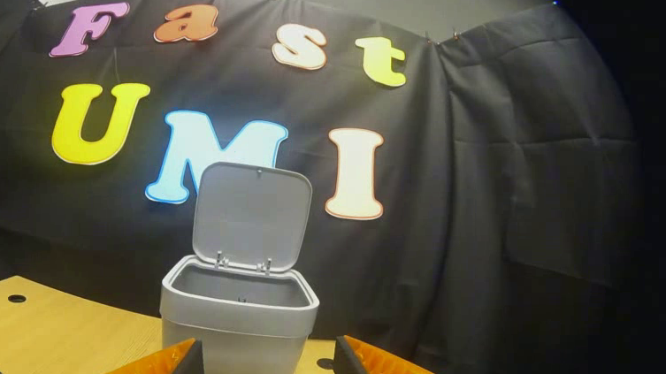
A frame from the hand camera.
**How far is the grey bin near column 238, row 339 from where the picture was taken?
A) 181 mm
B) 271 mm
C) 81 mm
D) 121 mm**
B)

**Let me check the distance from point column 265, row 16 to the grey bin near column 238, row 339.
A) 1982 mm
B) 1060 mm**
B)

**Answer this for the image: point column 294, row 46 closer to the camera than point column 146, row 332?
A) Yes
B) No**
B)

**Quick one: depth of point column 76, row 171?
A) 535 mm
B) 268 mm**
A)

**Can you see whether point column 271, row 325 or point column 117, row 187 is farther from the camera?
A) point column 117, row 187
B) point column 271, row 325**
A)

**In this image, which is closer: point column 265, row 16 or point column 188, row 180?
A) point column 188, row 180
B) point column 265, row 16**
A)

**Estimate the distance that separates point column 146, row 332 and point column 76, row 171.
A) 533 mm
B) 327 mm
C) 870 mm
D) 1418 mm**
A)

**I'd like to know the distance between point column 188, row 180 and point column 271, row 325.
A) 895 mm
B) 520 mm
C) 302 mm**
B)

